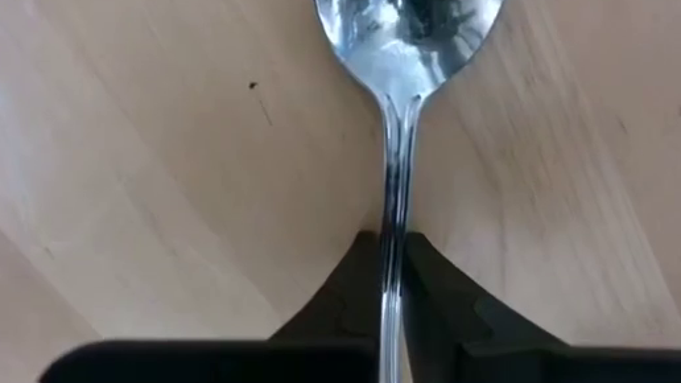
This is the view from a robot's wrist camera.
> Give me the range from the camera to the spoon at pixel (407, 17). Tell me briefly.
The z-distance from the camera to the spoon at pixel (407, 17) is 7 cm.
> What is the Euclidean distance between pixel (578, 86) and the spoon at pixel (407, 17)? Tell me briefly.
Going straight from pixel (578, 86) to the spoon at pixel (407, 17) covers 4 cm.
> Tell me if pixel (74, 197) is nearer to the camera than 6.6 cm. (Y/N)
N
